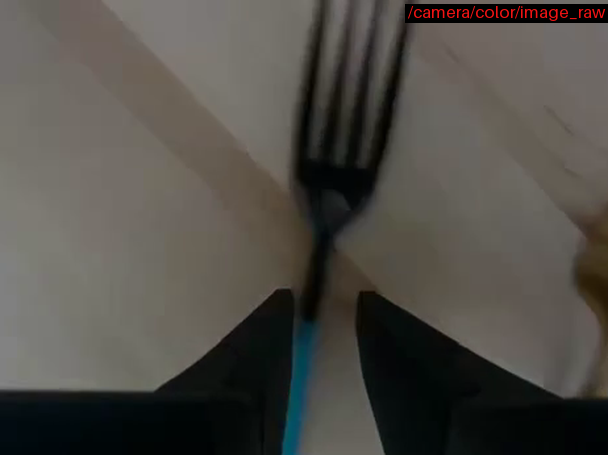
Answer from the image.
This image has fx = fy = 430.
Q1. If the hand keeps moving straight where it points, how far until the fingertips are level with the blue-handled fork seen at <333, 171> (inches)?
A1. Around 0.5 inches forward.

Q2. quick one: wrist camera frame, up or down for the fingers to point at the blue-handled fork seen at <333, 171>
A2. The gripper should go up.

